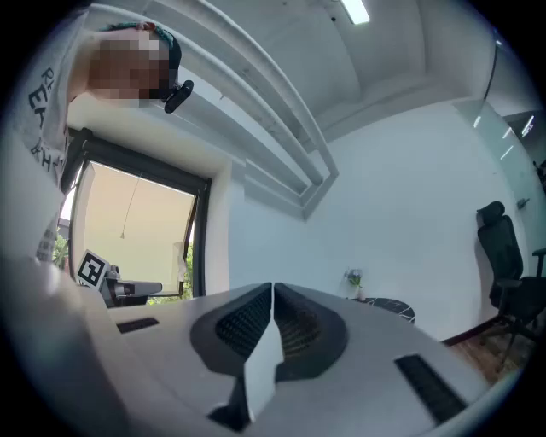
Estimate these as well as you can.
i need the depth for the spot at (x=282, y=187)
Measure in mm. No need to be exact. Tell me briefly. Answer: Roughly 1303 mm from the viewpoint.
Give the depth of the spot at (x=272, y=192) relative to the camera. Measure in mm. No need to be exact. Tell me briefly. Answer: 1108 mm or so.
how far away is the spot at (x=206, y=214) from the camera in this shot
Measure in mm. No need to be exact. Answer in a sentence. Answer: The spot at (x=206, y=214) sits about 765 mm away.
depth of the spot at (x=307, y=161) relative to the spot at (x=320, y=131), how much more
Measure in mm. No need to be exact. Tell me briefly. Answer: Looks like 272 mm.
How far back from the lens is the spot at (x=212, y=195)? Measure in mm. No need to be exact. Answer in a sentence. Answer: I'd say 796 mm.
